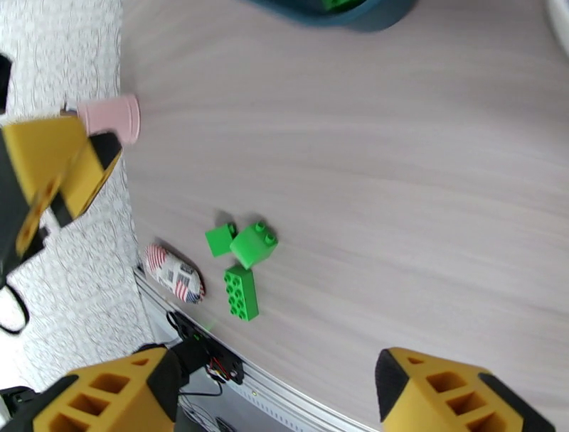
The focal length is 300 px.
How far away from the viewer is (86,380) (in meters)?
0.06

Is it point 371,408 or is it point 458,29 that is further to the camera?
point 371,408

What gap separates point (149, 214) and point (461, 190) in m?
0.49

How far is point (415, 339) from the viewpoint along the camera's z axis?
0.740 ft

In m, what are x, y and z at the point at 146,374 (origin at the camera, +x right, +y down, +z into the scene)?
(-0.038, 0.044, 0.069)

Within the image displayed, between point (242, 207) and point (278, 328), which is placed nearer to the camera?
point (242, 207)

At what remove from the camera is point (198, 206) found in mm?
386

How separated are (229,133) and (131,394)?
0.28 m

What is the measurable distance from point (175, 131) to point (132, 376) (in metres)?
0.36

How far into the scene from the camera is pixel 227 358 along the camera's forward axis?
450 mm

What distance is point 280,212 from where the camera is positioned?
290mm

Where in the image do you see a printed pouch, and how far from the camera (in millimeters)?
(174, 273), 439 millimeters

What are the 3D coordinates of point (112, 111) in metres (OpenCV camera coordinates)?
(-0.273, -0.176, 0.403)

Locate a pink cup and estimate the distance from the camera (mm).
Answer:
(110, 117), 401 mm

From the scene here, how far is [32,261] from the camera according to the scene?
47.4 cm

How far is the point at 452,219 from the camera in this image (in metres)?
0.18

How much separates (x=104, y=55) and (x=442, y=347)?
765 mm

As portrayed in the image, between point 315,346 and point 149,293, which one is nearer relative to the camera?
point 315,346

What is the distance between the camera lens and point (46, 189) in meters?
0.09
